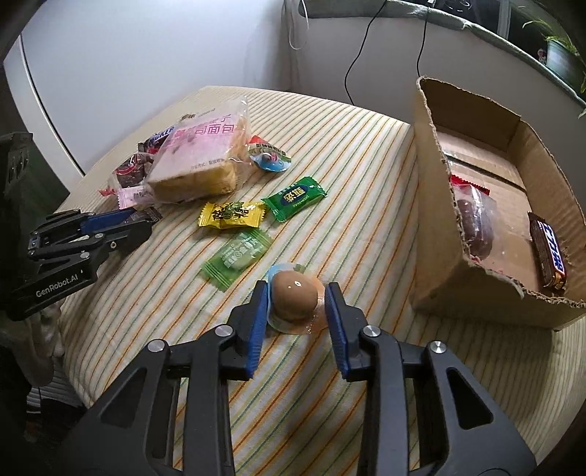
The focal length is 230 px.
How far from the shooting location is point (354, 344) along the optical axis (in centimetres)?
7.3

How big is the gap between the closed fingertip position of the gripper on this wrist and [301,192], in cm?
7.7

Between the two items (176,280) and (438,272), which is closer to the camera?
(438,272)

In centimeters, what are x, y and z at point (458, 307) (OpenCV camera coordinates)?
(8.6, 4.0, 9.0)

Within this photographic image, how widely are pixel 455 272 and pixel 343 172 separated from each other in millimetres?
133

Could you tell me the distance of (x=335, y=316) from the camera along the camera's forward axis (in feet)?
0.29

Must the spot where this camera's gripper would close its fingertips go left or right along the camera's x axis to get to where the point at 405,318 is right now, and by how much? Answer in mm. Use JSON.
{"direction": "right", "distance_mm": 65}

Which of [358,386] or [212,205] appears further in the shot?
[212,205]

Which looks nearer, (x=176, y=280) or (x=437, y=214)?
(x=437, y=214)

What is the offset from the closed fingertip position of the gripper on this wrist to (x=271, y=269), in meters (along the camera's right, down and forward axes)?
(-0.016, -0.013, 0.011)

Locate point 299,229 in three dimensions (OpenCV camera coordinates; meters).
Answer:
(0.003, -0.002, 0.157)

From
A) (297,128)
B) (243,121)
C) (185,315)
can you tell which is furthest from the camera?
(297,128)

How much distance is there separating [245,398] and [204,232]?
0.384 ft

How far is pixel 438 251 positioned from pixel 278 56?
65.5cm

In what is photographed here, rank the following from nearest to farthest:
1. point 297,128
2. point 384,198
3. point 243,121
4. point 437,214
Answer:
point 437,214 < point 384,198 < point 243,121 < point 297,128

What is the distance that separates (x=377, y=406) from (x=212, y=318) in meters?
0.10

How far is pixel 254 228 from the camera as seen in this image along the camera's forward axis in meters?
0.15

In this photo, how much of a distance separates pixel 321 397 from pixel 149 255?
15.4cm

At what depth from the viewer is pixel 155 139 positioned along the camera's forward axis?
9.01 inches

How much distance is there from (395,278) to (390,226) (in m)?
0.04

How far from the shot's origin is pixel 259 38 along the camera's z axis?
415 millimetres

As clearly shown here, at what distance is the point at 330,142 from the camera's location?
0.21m

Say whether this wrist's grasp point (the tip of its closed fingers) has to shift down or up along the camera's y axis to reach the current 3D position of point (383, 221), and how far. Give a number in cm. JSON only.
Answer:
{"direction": "up", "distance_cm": 4.4}

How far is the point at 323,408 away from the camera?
3.54 inches

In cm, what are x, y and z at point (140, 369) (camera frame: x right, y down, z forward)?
(-4.9, 4.5, 5.0)

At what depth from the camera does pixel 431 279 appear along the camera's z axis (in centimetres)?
9.8

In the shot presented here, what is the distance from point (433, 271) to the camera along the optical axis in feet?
0.32
